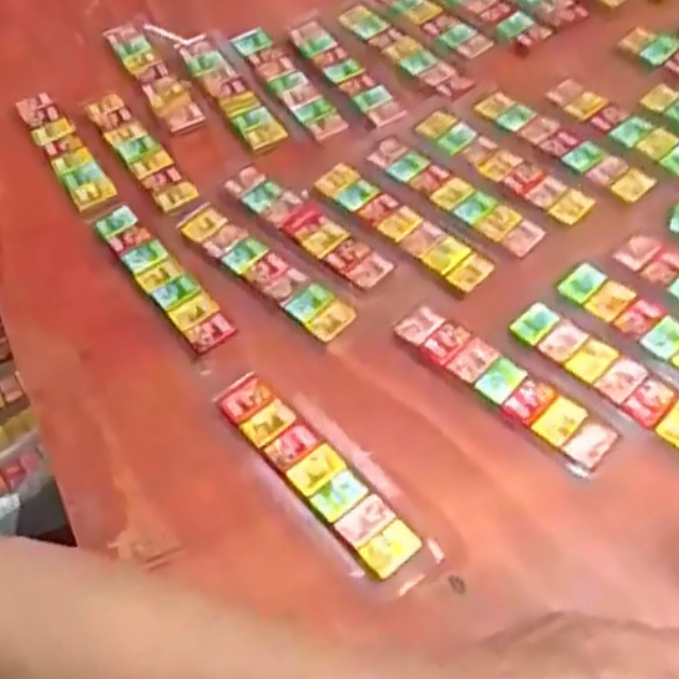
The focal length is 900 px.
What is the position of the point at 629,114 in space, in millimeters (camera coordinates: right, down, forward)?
(182, -142, 574)

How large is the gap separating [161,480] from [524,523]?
0.17m

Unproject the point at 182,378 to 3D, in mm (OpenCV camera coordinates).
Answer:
(-83, 21, 474)

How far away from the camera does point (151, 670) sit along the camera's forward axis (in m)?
0.32

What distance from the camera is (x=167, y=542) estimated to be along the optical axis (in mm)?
423

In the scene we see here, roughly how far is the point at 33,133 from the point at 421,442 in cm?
32.1

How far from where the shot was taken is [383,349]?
0.48 m

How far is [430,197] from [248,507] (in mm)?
216

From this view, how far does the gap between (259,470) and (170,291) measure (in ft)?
0.39

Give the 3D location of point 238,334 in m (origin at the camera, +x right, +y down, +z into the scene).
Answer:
(-0.054, -0.003, 0.482)

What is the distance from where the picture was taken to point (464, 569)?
16.34 inches

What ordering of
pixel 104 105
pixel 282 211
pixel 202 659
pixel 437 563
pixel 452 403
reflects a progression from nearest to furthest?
pixel 202 659
pixel 437 563
pixel 452 403
pixel 282 211
pixel 104 105

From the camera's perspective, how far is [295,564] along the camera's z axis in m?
0.42

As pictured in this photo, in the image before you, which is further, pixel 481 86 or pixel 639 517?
pixel 481 86

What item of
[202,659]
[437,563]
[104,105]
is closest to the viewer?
[202,659]

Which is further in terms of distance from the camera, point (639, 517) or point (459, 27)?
point (459, 27)

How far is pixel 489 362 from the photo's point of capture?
0.47m

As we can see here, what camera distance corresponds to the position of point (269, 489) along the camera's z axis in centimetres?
43.7

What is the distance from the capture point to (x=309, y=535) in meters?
0.42

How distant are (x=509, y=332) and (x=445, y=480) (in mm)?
92

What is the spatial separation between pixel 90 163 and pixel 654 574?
0.39 m

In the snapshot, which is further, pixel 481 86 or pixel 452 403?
pixel 481 86

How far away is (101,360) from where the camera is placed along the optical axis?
478mm
